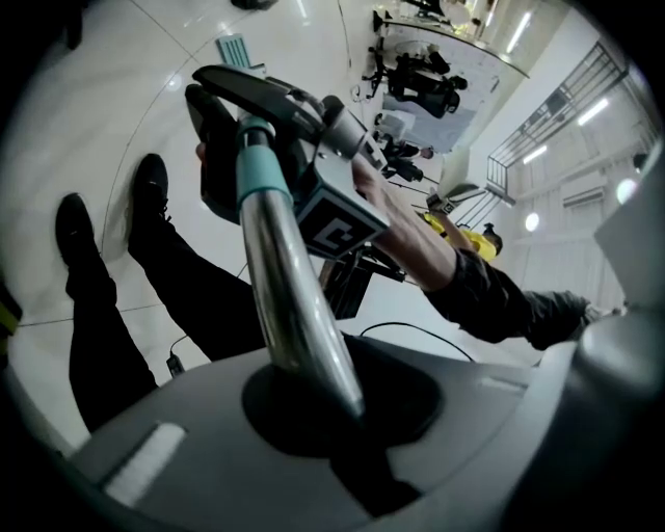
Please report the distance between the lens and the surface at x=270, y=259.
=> roughly 7.2 centimetres
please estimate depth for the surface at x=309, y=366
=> roughly 6.2 centimetres
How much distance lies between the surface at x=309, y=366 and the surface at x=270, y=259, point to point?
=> roughly 5.2 centimetres
